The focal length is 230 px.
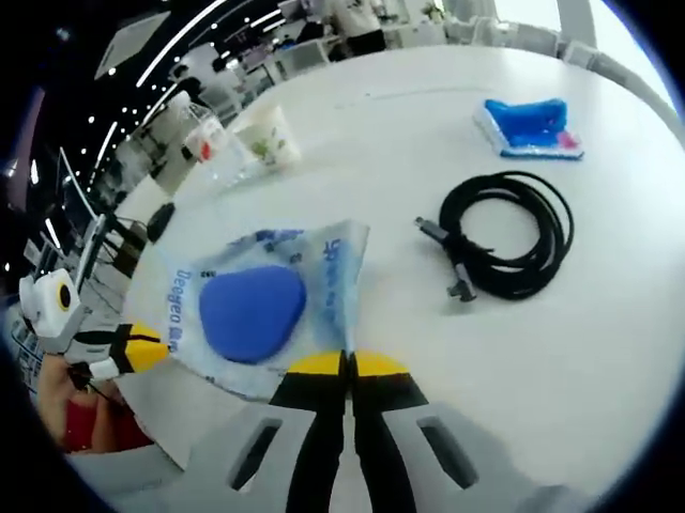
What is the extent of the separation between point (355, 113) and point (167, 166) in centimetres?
549.9

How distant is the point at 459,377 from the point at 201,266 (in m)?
0.235

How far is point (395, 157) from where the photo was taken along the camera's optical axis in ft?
0.714

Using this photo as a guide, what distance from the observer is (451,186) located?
17.5 cm

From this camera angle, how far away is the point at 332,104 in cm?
36.9

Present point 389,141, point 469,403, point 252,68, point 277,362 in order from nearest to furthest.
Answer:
point 469,403 < point 277,362 < point 389,141 < point 252,68

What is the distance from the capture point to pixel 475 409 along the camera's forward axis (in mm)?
88

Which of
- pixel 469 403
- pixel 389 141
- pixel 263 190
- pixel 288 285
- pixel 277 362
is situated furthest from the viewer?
pixel 263 190

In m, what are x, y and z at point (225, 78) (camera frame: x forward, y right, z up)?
(1.776, -1.424, 2.034)

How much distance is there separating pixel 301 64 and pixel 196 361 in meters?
2.416

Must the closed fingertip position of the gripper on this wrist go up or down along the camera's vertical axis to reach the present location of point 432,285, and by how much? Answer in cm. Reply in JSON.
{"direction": "up", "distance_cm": 3.4}

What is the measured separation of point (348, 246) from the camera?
0.454ft

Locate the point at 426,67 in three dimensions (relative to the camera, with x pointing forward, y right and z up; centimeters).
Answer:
(37.9, 18.7, 43.5)

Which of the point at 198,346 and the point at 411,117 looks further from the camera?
the point at 411,117

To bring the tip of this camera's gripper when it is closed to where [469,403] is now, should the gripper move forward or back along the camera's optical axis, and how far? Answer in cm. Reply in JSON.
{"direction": "back", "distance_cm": 3.6}

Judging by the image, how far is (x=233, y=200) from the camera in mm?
286

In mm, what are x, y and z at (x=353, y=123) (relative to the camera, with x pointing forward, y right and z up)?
(290, 9, 186)

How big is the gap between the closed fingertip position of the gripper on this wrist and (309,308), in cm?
4.3

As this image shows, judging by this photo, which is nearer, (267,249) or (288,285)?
(288,285)

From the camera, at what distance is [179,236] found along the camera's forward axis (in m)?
0.304

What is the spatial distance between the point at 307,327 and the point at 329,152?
8.47 inches

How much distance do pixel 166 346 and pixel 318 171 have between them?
0.251m

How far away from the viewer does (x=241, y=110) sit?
82.37 inches

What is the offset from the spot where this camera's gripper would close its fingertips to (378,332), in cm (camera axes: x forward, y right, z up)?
(0.6, 0.8, 0.5)

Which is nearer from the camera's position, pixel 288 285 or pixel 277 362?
pixel 277 362

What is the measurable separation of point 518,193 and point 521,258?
6.5 centimetres

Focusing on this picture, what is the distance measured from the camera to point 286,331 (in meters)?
0.139
